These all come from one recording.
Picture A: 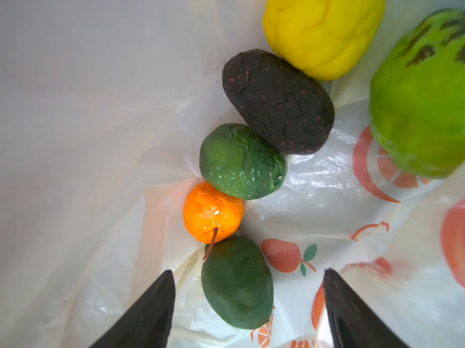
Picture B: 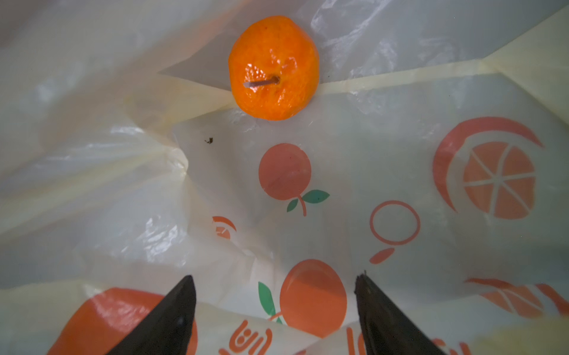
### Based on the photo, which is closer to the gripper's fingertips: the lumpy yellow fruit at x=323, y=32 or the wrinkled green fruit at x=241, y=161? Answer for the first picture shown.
wrinkled green fruit

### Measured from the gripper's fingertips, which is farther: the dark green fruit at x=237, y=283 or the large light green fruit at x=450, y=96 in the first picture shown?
large light green fruit

